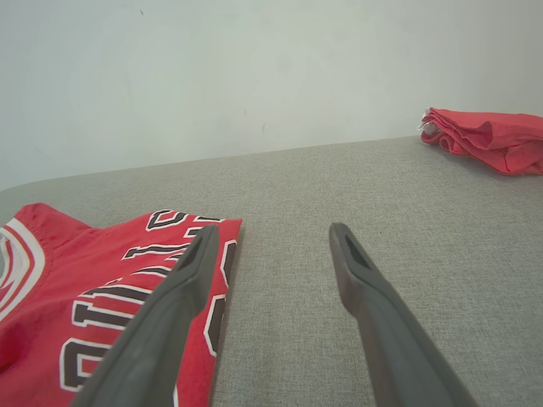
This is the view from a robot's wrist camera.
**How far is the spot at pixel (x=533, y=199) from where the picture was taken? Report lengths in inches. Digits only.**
9.6

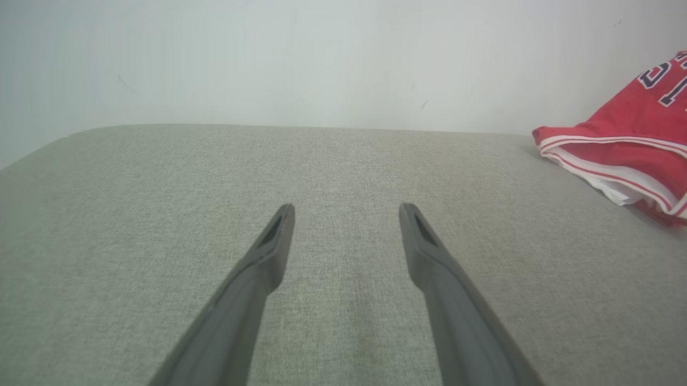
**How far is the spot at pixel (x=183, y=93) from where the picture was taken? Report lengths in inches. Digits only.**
19.6

